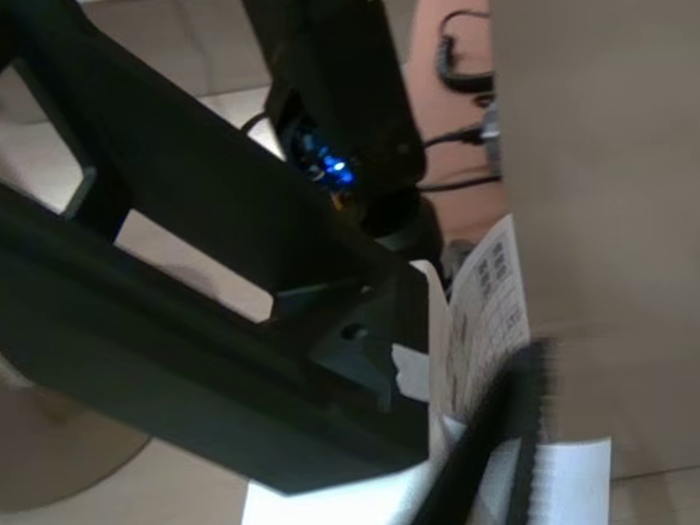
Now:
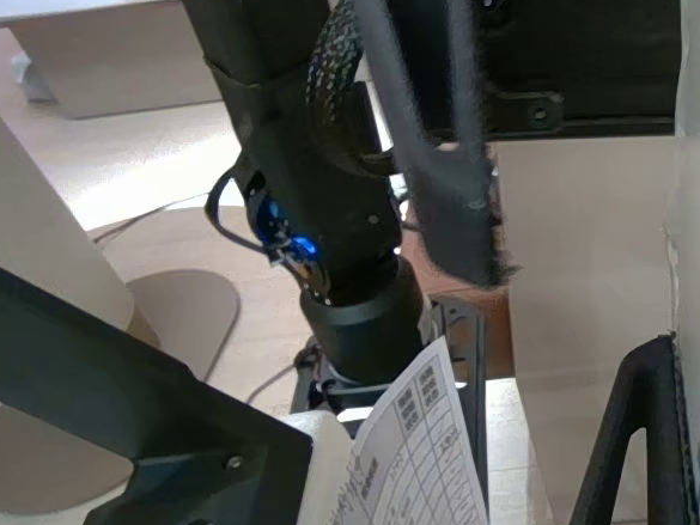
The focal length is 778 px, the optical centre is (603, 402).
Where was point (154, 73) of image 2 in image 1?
hidden
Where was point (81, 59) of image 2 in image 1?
hidden
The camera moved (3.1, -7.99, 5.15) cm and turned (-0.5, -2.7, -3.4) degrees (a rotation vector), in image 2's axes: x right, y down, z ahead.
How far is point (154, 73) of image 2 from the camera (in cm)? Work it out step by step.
Same point in image 1: hidden, so can't triangulate
Estimated depth ≈ 179.0 cm
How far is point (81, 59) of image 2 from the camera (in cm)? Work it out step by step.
Same point in image 1: hidden, so can't triangulate
Estimated depth ≈ 176.5 cm
